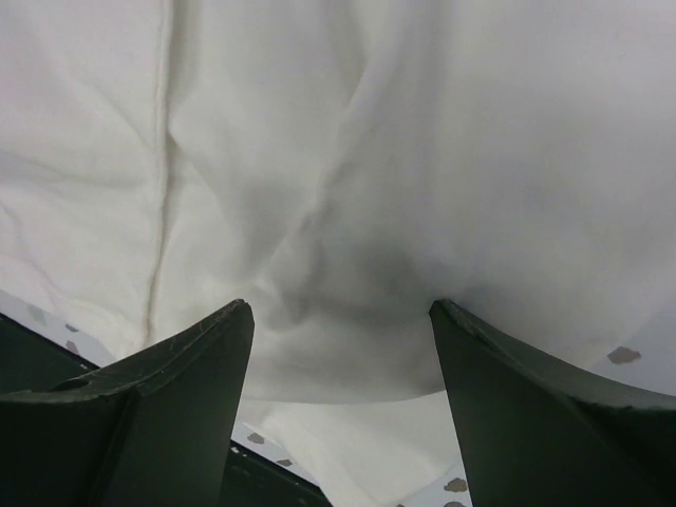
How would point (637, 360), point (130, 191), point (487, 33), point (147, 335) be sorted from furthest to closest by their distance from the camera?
1. point (147, 335)
2. point (130, 191)
3. point (637, 360)
4. point (487, 33)

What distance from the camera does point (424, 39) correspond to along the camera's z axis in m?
0.115

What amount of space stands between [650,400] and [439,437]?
0.426ft

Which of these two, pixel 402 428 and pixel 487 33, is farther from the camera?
pixel 402 428

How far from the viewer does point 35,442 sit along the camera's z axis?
5.0 centimetres

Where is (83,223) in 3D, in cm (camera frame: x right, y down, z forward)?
(-12.3, -1.7, 19.3)

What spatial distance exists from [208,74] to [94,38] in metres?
0.044

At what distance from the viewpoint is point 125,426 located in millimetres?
65

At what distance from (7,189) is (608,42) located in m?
0.244

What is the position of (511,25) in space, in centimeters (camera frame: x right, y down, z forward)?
(4.4, -6.2, 10.8)

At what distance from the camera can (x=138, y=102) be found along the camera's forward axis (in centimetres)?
14.4

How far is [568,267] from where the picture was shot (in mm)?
134

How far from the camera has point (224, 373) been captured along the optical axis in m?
0.115

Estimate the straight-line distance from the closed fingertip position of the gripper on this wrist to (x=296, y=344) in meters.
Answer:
0.038

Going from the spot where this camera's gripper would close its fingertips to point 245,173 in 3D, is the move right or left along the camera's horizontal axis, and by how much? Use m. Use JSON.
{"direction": "left", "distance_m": 0.033}

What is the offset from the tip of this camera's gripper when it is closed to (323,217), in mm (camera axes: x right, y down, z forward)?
(-7, -34, 2)

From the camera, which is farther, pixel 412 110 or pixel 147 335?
pixel 147 335

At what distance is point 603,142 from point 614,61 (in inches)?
0.82

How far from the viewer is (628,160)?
114 millimetres

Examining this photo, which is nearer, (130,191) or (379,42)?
(379,42)

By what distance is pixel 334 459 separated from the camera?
20.4cm

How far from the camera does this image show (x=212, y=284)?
18.9cm

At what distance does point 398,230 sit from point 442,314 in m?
0.032

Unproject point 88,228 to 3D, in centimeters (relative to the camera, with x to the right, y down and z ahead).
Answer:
(-12.1, -1.5, 19.3)

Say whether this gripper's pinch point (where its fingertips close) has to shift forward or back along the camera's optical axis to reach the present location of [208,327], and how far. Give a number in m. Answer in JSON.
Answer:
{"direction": "back", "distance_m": 0.038}

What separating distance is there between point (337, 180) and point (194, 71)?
58mm

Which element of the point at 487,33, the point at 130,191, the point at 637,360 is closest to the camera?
the point at 487,33
